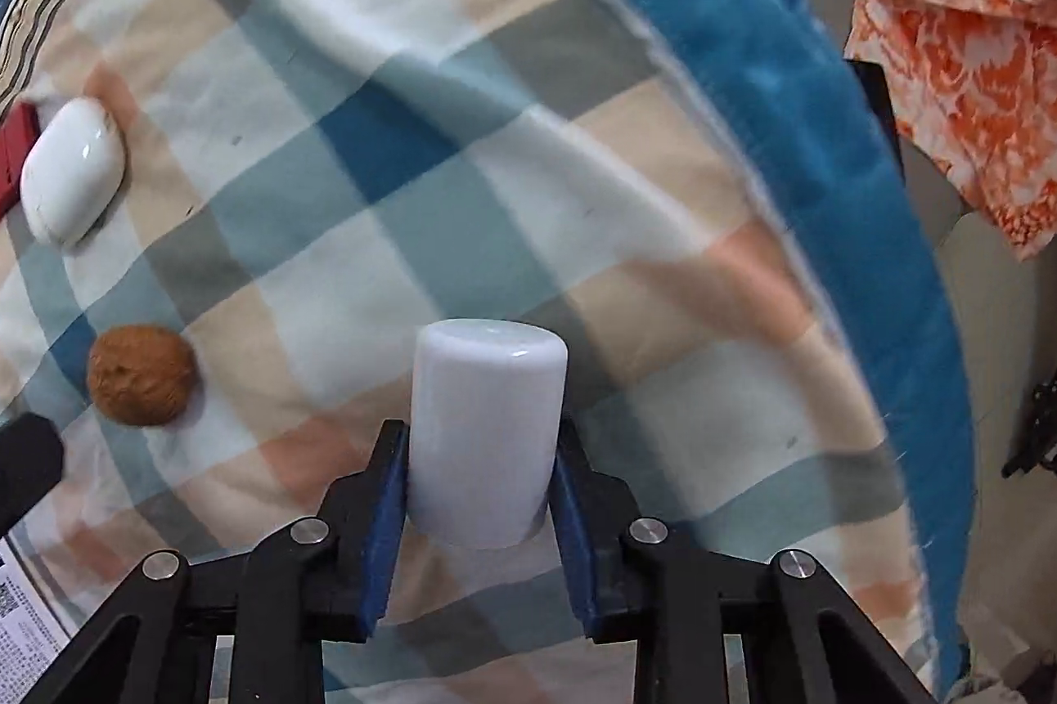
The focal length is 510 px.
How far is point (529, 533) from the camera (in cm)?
10.3
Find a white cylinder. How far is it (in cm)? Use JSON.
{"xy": [487, 383], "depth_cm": 9.1}
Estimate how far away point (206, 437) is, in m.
0.146
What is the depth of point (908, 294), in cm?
10.6
